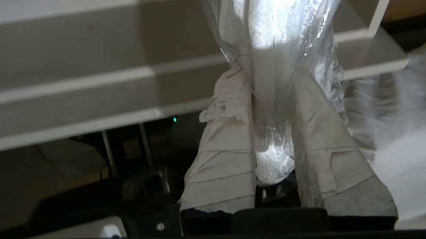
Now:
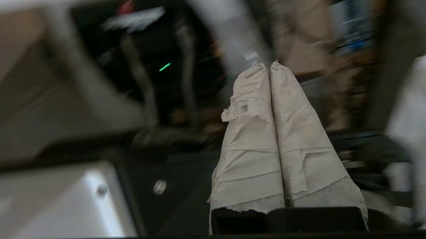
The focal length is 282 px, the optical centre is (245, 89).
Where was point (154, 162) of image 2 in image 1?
[155, 211]
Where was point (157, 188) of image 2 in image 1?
[157, 228]
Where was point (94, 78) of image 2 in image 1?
hidden
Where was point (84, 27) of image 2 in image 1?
hidden
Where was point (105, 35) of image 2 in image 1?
hidden
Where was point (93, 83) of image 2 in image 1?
hidden
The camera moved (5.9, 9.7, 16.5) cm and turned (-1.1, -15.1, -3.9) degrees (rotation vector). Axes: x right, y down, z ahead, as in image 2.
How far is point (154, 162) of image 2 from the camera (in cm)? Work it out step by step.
In image 1: (155, 211)
Lens distortion: small
Corrected for the turn = (155, 211) rotated by (1.1, 15.1, 3.9) degrees = (225, 195)
Disparity in x = 225 - 154 = 71 px
Pixels from centre = 225 - 245 = -20 px
Depth = (focal length · move right - pixels from centre · move ahead) / disparity = (282 · 5.9 - (-20) · 16.5) / 71 = (1663.8 - (-330)) / 71 = 1993.8 / 71 = 28.1 cm
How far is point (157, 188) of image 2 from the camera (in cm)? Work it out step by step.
In image 1: (157, 228)
Lens distortion: small
Corrected for the turn = (157, 228) rotated by (1.1, 15.1, 3.9) degrees = (226, 211)
Disparity in x = 226 - 157 = 69 px
Pixels from centre = 226 - 245 = -19 px
Depth = (focal length · move right - pixels from centre · move ahead) / disparity = (282 · 5.9 - (-19) · 16.5) / 69 = (1663.8 - (-313.5)) / 69 = 1977.3 / 69 = 28.7 cm
